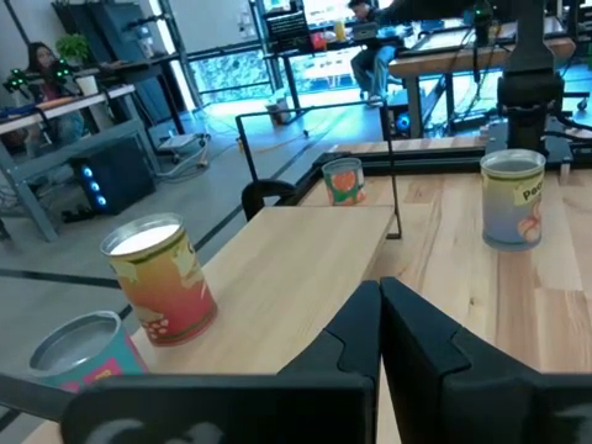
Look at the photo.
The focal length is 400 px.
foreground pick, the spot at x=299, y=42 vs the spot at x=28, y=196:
The spot at x=28, y=196
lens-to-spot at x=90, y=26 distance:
4.0 meters
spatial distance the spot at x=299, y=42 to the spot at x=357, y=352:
4.1 meters
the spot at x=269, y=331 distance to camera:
0.4 meters
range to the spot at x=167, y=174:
3.6 meters
